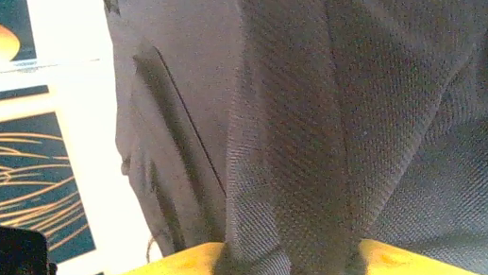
Looking at the wrist camera feed, what's the up/down separation between the strap at (290, 128) and the gripper's pointing line, in millimeters? Answer in JSON. Count up as positive. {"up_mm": 31}
How far forward is the strap at (290, 128), measured from the fingertips along where the gripper points, in millimeters? Answer in JSON. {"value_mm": 11}
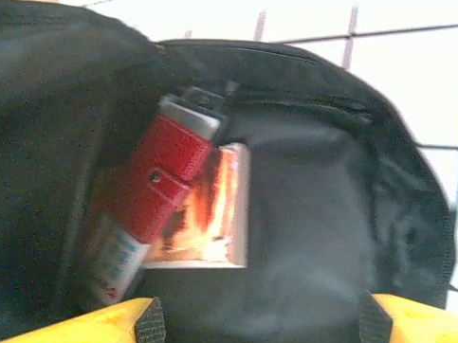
How far forward is the orange book at (213, 207), measured from the fingertips along where the gripper points, in millimeters? Answer in JSON. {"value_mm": 181}
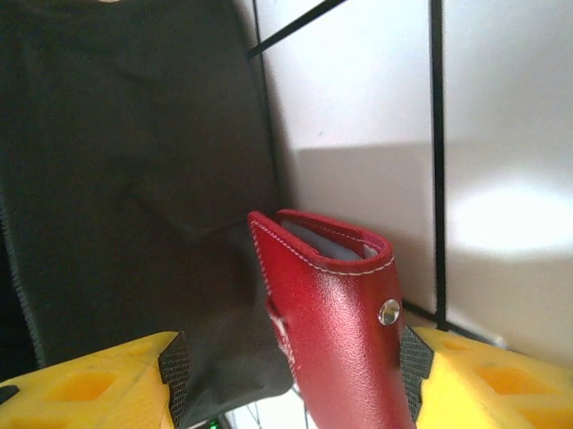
How far forward is the pencil case at (336, 331), measured from the fingertips along where the gripper points, in millimeters? Answer in JSON. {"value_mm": 8}
